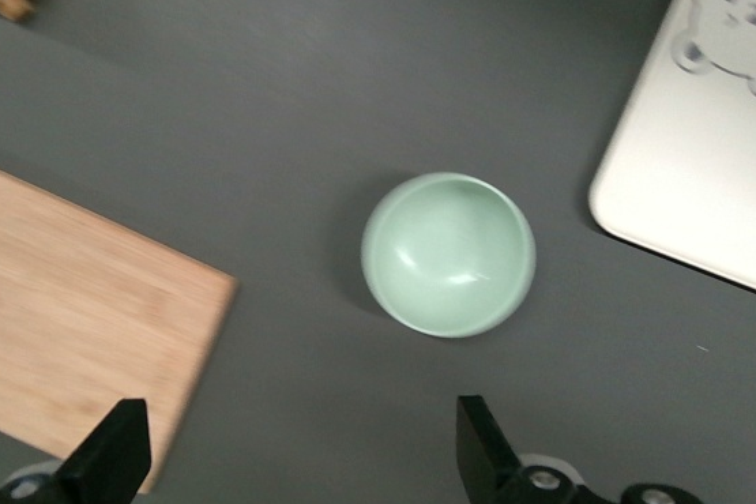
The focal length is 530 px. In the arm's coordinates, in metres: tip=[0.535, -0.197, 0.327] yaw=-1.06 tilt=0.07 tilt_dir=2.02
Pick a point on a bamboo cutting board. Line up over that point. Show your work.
Bamboo cutting board: pixel (44, 313)
Where the gripper would land: (352, 268)
Error right in the picture ≈ -0.296 m
Error up in the picture ≈ -0.040 m
Picture right, in the arm's axes = (cos(yaw), sin(yaw)) = (cos(-1.06), sin(-1.06)) = (0.489, -0.872)
Picture up, in the arm's axes = (-sin(yaw), cos(yaw)) = (0.872, 0.489)
Move = error right × picture right + error up × picture up = -0.296 × (0.489, -0.872) + (-0.040) × (0.872, 0.489) = (-0.180, 0.239) m
Goal = tip + move = (0.535, -0.197) + (-0.180, 0.239) = (0.355, 0.042) m
Distance to move = √((-0.180)² + 0.239²) = 0.299 m
Lined up before the move (within 0.02 m)? 0.299 ≥ 0.02, so no
